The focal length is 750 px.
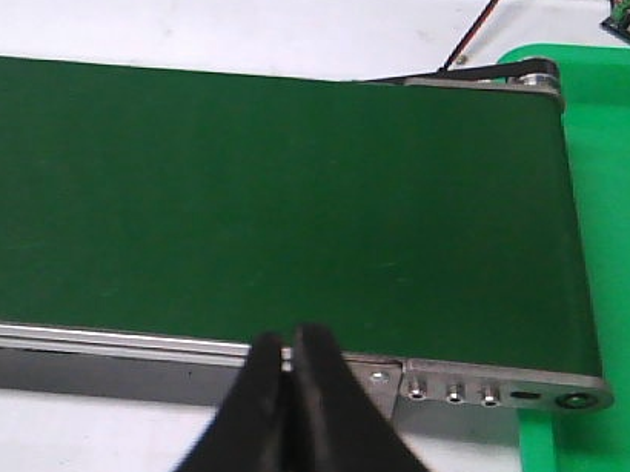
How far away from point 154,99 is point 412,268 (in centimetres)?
15.4

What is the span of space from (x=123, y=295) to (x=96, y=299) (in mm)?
11

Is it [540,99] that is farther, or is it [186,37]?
[186,37]

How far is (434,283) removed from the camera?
1.058ft

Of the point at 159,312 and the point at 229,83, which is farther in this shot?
the point at 229,83

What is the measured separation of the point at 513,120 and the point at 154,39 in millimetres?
248

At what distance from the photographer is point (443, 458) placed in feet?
1.154

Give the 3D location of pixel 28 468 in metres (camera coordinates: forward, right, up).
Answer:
(0.340, -0.127, -0.102)

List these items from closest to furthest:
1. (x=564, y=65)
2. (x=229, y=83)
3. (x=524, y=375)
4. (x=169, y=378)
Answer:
1. (x=524, y=375)
2. (x=169, y=378)
3. (x=229, y=83)
4. (x=564, y=65)

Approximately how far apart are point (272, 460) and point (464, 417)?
0.967ft

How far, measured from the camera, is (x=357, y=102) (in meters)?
0.376

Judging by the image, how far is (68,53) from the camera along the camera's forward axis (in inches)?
18.98

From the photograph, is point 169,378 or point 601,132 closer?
point 169,378

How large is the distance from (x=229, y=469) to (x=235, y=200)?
26.9 cm

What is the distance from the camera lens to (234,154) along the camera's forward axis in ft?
1.166

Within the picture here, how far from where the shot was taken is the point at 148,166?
349 mm

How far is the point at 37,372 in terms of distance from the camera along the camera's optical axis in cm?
34.0

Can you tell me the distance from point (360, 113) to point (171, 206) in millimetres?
105

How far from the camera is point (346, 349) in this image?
30.5cm

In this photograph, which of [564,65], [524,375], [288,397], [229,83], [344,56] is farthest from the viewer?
[344,56]

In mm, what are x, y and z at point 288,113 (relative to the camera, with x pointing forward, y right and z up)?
(371, -13, 61)

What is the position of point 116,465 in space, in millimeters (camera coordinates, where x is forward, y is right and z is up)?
(343, -89, -101)

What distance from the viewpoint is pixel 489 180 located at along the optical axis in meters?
0.352
